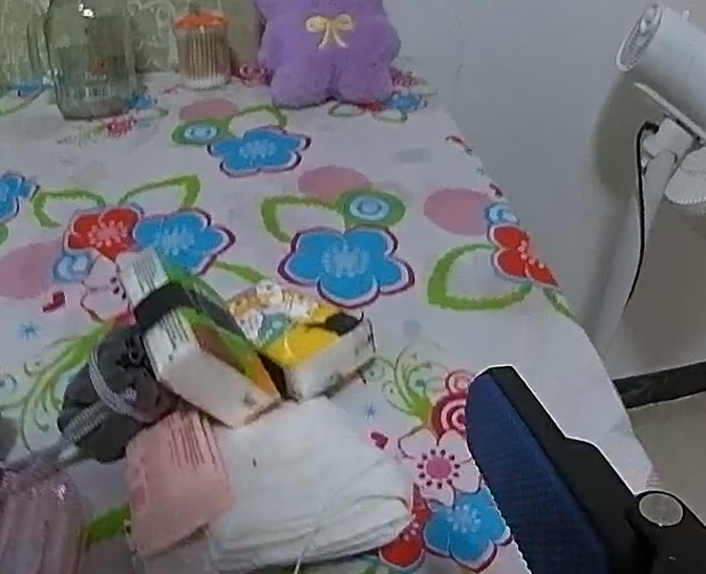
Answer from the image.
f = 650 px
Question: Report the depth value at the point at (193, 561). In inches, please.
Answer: 8.5 inches

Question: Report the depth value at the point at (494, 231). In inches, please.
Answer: 16.9 inches

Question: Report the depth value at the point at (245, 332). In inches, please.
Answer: 11.7 inches

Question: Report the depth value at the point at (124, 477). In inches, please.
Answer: 10.3 inches

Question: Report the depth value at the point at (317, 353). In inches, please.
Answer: 11.0 inches

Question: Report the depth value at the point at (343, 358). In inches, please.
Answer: 11.5 inches

